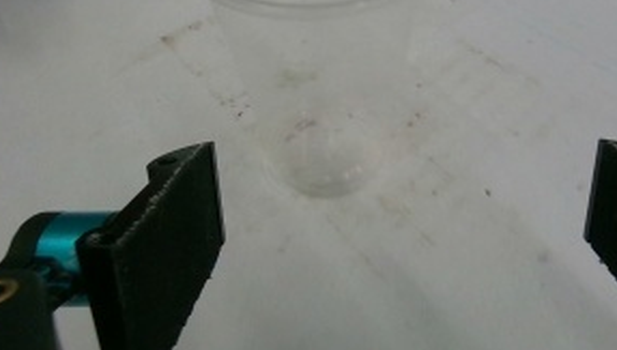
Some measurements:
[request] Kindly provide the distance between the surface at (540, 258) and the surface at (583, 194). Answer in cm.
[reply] The distance is about 3.7cm.
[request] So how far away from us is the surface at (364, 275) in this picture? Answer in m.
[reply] That's 0.166m.
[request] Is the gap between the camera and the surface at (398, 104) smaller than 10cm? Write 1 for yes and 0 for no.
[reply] 0
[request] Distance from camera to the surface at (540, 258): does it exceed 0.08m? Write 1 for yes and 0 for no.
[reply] 1
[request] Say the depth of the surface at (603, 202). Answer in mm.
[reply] Estimated at 91mm.
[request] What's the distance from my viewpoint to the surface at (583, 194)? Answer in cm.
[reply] 17.7cm from the camera.
